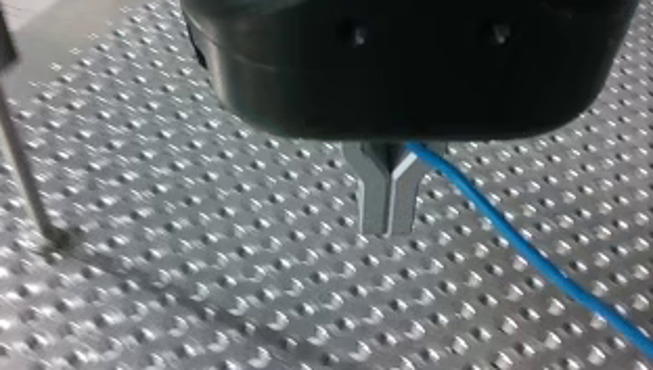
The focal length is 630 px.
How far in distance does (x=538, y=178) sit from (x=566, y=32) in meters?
0.308

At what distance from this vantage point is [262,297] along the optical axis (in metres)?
0.304

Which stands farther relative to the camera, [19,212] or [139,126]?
[139,126]

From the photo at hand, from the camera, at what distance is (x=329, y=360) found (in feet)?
0.923

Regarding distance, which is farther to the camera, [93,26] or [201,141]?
[93,26]

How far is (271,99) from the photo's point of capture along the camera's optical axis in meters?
0.090

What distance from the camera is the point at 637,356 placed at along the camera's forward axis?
0.294 meters

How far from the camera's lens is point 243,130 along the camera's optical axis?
1.260ft

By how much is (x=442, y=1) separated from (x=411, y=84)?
0.013 meters

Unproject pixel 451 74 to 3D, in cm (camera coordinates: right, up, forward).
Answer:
(1.7, 1.5, 8.5)

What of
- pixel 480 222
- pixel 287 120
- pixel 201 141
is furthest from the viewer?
pixel 201 141

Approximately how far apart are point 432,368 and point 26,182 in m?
0.198

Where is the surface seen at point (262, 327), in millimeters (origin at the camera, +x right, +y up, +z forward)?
(-29, -65, 290)

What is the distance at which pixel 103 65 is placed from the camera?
41.8 cm

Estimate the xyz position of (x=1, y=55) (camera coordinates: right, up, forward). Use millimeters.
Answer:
(-117, 47, 231)

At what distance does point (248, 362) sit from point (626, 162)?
0.263m

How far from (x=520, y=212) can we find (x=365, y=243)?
92mm

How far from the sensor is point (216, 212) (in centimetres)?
33.7

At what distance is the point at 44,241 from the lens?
0.311 meters

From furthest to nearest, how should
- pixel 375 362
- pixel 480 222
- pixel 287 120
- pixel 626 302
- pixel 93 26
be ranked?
pixel 93 26 > pixel 480 222 > pixel 626 302 > pixel 375 362 > pixel 287 120

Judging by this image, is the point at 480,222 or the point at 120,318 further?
the point at 480,222

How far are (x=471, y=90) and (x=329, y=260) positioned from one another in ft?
0.779

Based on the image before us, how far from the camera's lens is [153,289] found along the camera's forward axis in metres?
0.300
